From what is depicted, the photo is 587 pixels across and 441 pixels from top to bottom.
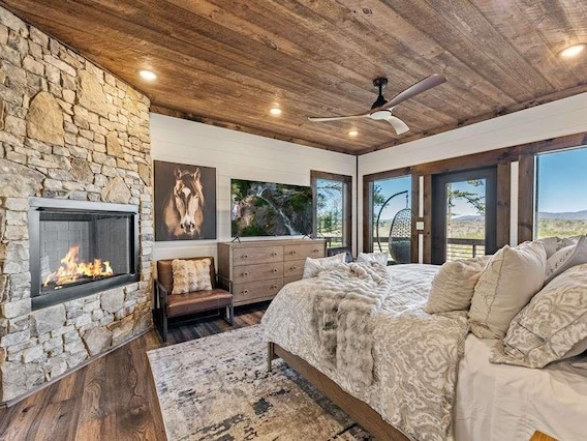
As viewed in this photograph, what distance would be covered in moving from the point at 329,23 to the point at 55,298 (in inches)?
125

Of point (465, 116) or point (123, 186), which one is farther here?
point (465, 116)

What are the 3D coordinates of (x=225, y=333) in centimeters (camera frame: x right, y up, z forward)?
(-79, -133, 352)

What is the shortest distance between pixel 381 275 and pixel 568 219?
104 inches

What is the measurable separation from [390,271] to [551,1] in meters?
2.39

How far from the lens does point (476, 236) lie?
13.9 feet

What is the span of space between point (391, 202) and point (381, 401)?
14.5 feet

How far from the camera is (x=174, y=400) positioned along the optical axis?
2.28 m

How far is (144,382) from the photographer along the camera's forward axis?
2.54 meters

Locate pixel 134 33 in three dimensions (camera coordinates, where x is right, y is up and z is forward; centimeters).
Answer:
(-128, 151, 245)

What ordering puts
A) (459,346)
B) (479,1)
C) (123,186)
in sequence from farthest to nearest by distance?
(123,186) > (479,1) > (459,346)

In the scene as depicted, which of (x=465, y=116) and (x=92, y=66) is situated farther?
(x=465, y=116)

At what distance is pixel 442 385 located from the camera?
54.3 inches

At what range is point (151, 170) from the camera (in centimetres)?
381

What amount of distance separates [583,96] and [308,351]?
3965 millimetres

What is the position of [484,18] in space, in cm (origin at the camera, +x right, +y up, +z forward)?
(142, 150, 218)

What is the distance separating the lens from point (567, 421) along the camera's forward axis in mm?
1087

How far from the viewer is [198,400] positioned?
7.46 ft

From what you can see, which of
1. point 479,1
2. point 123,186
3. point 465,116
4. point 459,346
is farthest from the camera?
point 465,116

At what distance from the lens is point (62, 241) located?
9.41ft

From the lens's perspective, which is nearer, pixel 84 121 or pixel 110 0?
pixel 110 0

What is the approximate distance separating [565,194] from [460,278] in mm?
2895

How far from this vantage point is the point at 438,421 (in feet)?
4.49
